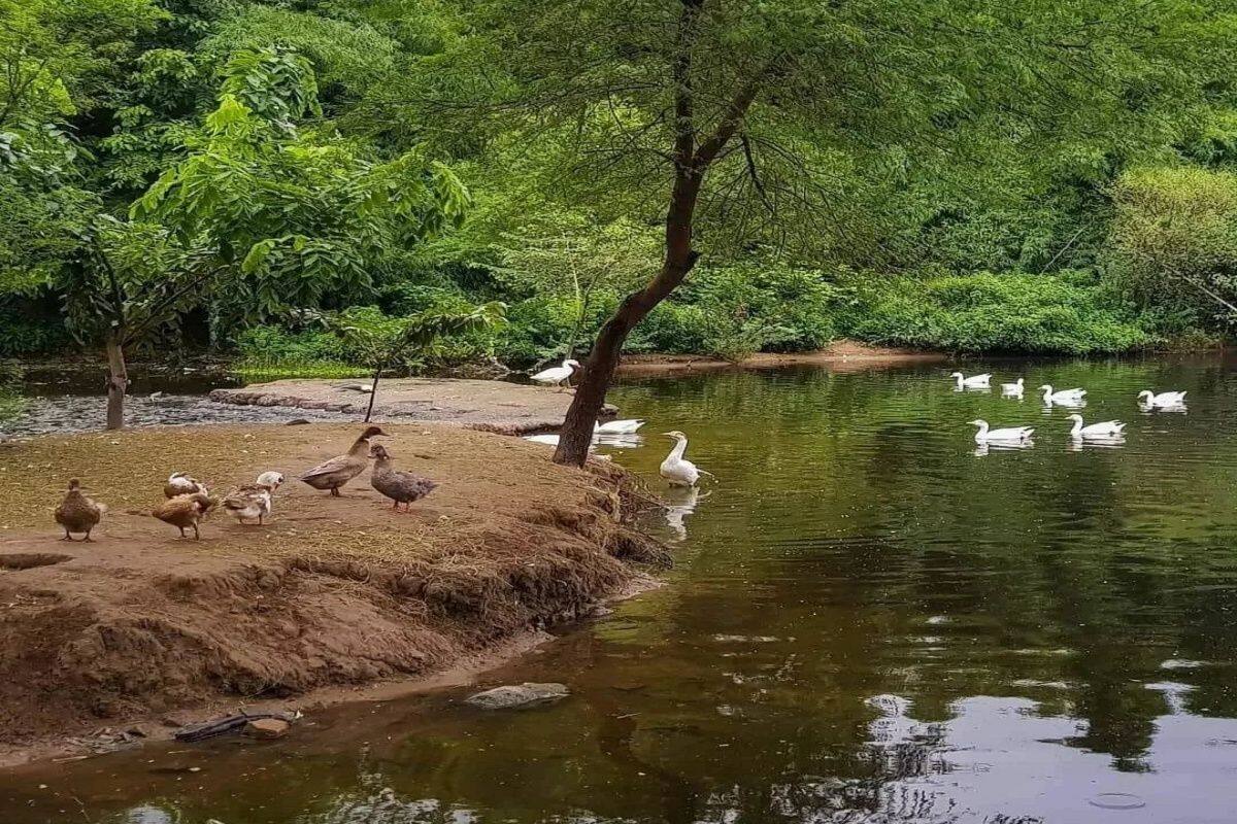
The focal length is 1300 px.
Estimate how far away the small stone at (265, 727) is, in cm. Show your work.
Edges: (245, 728), (290, 728)
True size ~ 25.6 cm
Size in the image = 290 - 245 = 45 px
Distance from the camera = focal length * true size / size in the image = 1300 * 25.6 / 45 = 739.6 cm
